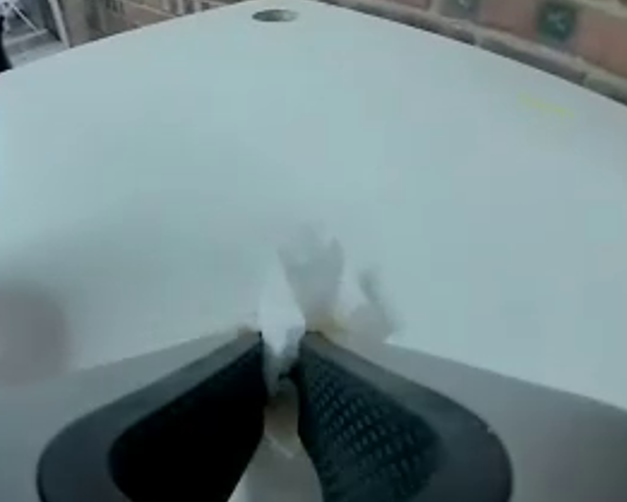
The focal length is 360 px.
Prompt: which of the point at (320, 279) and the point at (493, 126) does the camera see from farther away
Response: The point at (493, 126)

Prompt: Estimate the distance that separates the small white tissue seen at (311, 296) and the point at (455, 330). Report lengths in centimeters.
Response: 5.6 cm

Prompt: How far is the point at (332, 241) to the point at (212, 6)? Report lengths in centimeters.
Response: 66.8 cm

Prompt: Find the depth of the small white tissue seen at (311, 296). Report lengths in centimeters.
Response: 14.3 cm

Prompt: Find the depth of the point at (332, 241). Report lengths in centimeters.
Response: 16.1 cm

